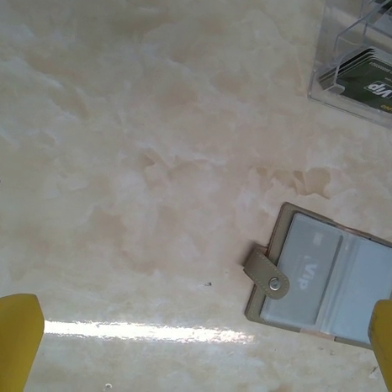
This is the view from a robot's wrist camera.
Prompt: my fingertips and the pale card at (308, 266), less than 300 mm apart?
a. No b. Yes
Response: b. Yes

